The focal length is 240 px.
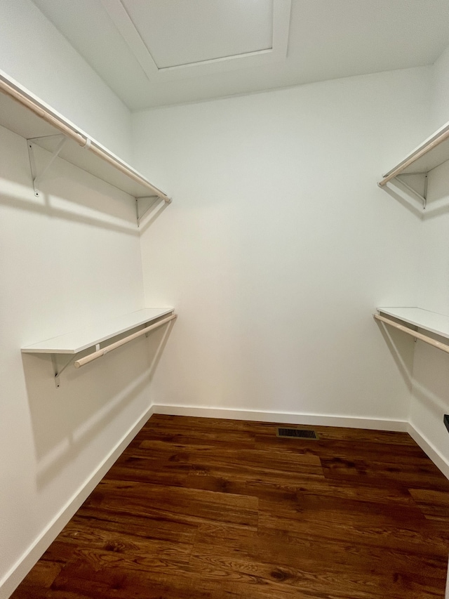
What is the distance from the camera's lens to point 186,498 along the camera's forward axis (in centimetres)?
139

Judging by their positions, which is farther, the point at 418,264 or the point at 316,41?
the point at 418,264

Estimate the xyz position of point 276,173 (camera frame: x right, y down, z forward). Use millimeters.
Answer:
(398, -956, 1843)

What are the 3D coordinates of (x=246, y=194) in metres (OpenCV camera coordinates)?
(0.17, -0.82, 1.89)

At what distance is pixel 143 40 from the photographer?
4.52ft

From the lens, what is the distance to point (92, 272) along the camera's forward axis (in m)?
1.50

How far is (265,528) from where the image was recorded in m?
1.22

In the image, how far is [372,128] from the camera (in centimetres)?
170

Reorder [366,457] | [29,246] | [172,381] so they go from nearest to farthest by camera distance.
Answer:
[29,246]
[366,457]
[172,381]

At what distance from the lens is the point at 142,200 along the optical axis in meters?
2.04

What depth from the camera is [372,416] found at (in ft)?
6.39

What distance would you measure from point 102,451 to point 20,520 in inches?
21.7

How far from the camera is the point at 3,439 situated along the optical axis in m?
0.98

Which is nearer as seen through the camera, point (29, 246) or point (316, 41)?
point (29, 246)

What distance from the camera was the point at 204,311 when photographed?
2.06 metres

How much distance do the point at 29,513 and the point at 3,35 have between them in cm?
207

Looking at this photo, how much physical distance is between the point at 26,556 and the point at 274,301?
191cm

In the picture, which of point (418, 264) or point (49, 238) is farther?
point (418, 264)

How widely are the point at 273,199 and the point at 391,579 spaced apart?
2145mm

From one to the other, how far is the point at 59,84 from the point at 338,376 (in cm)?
260

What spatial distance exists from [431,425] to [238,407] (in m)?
1.37

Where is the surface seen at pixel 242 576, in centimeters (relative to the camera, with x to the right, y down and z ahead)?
(8, 119, 104)

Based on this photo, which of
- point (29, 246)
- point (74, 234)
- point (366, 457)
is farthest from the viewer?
point (366, 457)
